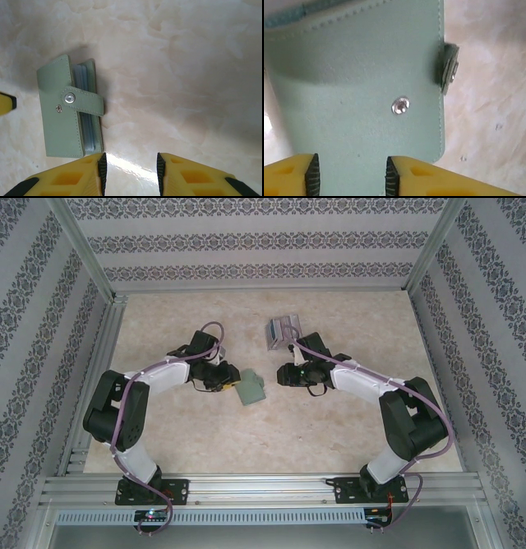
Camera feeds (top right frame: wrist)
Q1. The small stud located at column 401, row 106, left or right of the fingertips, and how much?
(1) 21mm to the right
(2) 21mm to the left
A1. (1)

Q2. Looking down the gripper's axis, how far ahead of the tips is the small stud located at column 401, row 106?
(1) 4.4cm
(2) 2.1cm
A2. (1)

